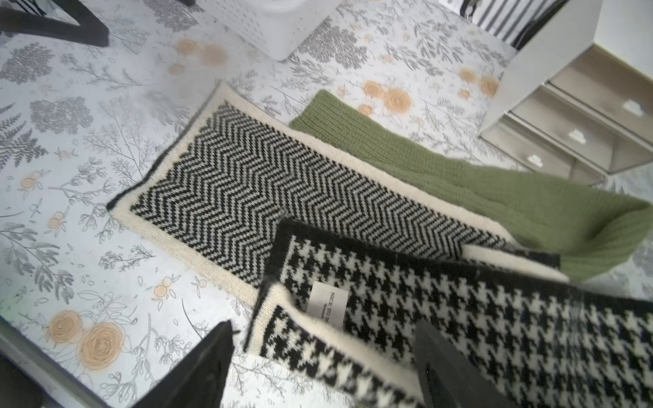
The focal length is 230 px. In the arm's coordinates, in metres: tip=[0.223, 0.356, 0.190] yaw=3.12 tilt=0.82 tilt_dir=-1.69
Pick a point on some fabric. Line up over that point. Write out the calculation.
Fabric: at (556, 342)
Going straight down, the gripper lands at: (309, 309)
Offset right in the image ~ 0.272 m
Offset up in the image ~ -0.031 m
Image right, in the arm's axes = (cos(yaw), sin(yaw)) = (cos(3.12), sin(3.12)) = (-1.000, 0.022)
Image up, in the arm's axes = (-sin(yaw), cos(yaw)) = (-0.022, -1.000)
Move = offset right * image right + offset up * image up = 0.272 * (-1.000, 0.022) + (-0.031) * (-0.022, -1.000) = (-0.271, 0.037) m
Goal = tip + move = (0.223, 0.356) + (-0.271, 0.037) = (-0.048, 0.393) m
Distance to move = sqrt((-0.271)**2 + 0.037**2) = 0.274 m
Lined up already (within 0.02 m)? 0.274 >= 0.02, so no
